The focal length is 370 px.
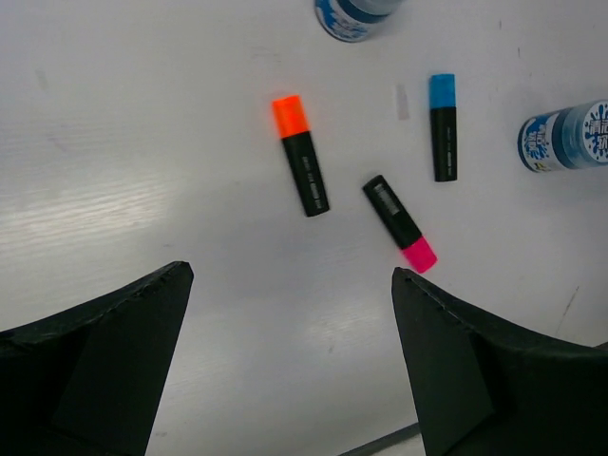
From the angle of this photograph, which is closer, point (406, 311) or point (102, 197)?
point (406, 311)

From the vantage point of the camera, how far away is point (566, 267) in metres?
0.45

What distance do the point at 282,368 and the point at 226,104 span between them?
0.24 meters

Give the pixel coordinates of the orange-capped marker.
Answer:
(300, 154)

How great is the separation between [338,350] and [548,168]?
293mm

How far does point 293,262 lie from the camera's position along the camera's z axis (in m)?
0.34

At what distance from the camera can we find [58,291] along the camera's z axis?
0.930ft

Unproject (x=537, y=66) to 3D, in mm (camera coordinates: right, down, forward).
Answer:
(261, -185, 413)

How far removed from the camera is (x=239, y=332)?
0.33 metres

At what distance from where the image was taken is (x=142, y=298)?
108 millimetres

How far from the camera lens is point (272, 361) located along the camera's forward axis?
339mm

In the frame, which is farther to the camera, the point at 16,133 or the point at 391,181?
the point at 391,181

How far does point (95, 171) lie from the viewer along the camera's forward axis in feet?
0.94

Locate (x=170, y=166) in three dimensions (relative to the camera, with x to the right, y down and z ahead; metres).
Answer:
(-0.109, -0.053, 0.303)

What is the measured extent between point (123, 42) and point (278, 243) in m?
0.20

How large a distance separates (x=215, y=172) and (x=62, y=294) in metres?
0.15

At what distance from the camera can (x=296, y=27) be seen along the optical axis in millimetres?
328

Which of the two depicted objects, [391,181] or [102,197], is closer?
[102,197]
